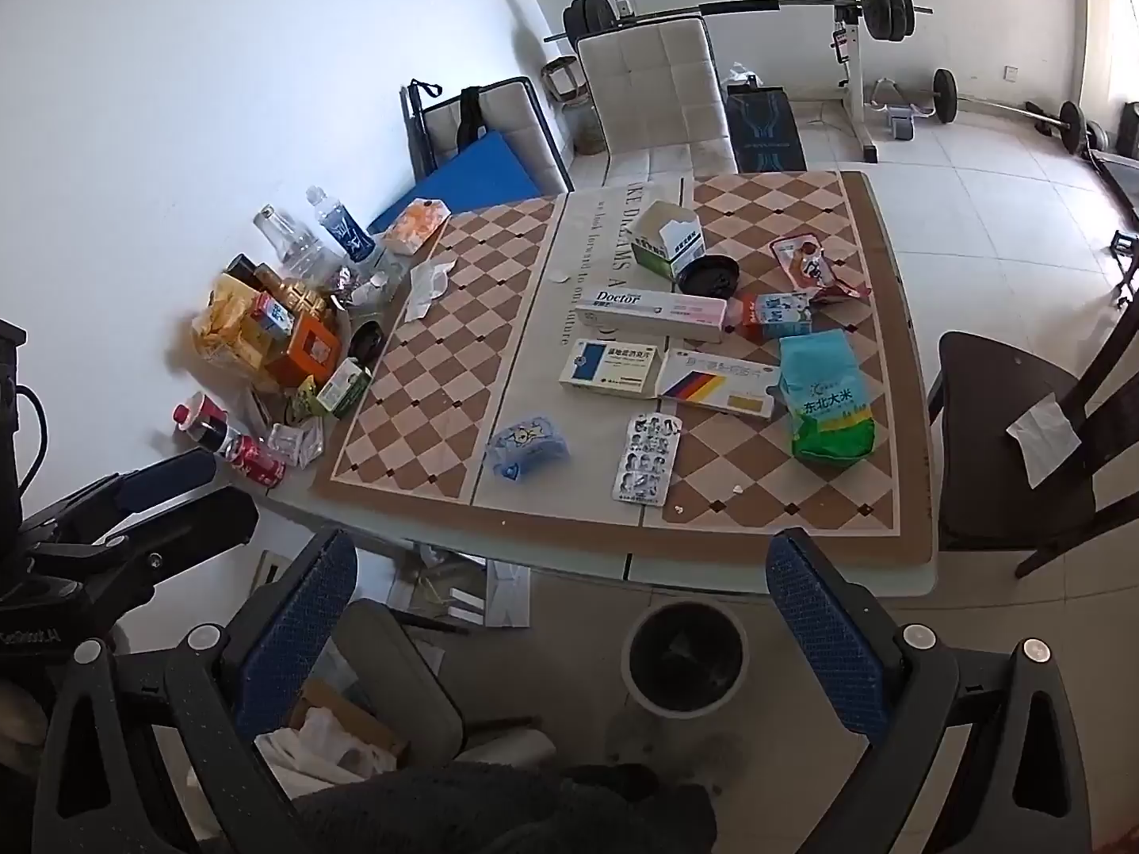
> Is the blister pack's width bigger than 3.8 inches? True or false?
False.
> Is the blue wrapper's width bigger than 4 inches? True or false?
False.
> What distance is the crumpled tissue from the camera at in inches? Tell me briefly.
It's roughly 33.7 inches from the lens.
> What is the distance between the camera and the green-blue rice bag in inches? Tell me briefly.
Close to 18.6 inches.
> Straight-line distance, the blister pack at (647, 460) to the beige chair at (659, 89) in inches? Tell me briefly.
About 48.1 inches, straight-line.
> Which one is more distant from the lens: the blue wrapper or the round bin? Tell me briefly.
the round bin
